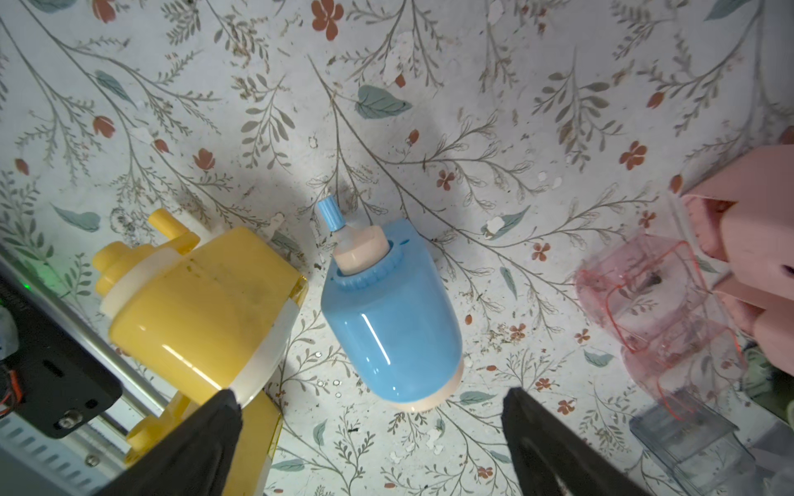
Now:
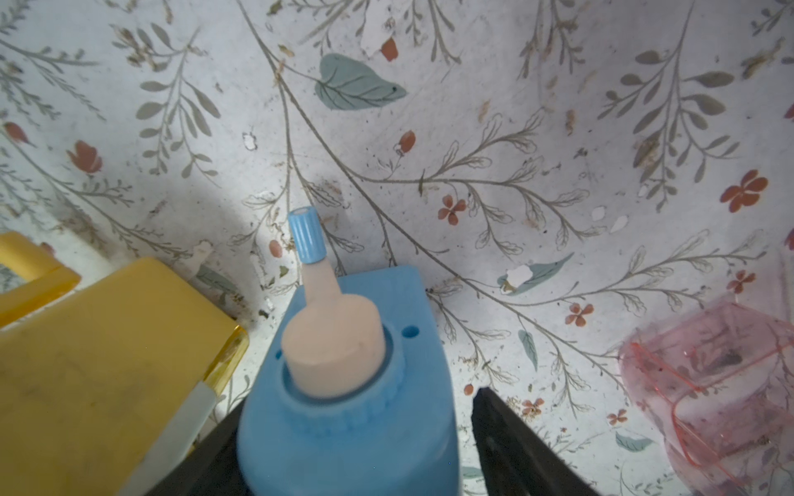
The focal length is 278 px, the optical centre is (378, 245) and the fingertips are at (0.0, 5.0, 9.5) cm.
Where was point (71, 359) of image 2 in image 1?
[226, 269]
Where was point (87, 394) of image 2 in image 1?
[239, 287]
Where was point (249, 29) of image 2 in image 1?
[315, 74]
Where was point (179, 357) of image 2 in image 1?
[275, 281]
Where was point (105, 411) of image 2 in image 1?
[249, 297]
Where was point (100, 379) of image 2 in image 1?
[242, 282]
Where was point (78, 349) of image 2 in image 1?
[228, 265]
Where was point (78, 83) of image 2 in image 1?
[206, 112]
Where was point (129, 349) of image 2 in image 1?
[250, 271]
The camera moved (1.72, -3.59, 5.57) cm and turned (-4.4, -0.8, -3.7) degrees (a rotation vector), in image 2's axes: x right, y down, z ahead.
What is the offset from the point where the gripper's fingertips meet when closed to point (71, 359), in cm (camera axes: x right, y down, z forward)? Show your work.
Match in image 1: (226, 269)
Lens distortion: small
Corrected for the turn = (226, 269) rotated by (4.4, 0.8, 3.7) degrees = (231, 238)
Parallax in x = 231 − 71 = 160 px
Pixels from centre = 231 − 378 = -147 px
Depth = (focal length × move right − pixels from centre × move ahead) ÷ parallax = (278 × 1.72 − (-147) × 5.57) ÷ 160 = (478.16 − (-818.79)) ÷ 160 = 1296.95 ÷ 160 = 8.1 cm
Right of the camera = (x − centre x) × depth ÷ focal length = (71 − 378) × 8.1 ÷ 278 = -8.9 cm
Down from the camera = (y − centre y) × depth ÷ focal length = (359 − 245) × 8.1 ÷ 278 = 3.3 cm
From the fingertips = (right, down, depth) − fingertips = (-8.9, 3.3, 8.1) − (0.0, 5.0, 9.5) = (-8.9, -1.7, -1.4) cm
If I closed now, would that point be between the fingertips? no
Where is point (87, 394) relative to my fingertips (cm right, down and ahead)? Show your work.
Match in image 1: (239, 287)
Lens distortion: small
Corrected for the turn = (239, 287) rotated by (4.4, 0.8, 3.7) degrees = (243, 256)
Parallax in x = 243 − 87 = 156 px
Pixels from centre = 243 − 378 = -135 px
Depth = (focal length × move right − pixels from centre × move ahead) ÷ parallax = (278 × 1.72 − (-135) × 5.57) ÷ 156 = (478.16 − (-751.95)) ÷ 156 = 1230.11 ÷ 156 = 7.9 cm
Right of the camera ≈ -8.3 cm
Down from the camera ≈ 4.0 cm
From the fingertips = (right, down, depth) − fingertips = (-8.3, 4.0, 7.9) − (0.0, 5.0, 9.5) = (-8.3, -1.0, -1.6) cm
If I closed now, would that point be between the fingertips? no
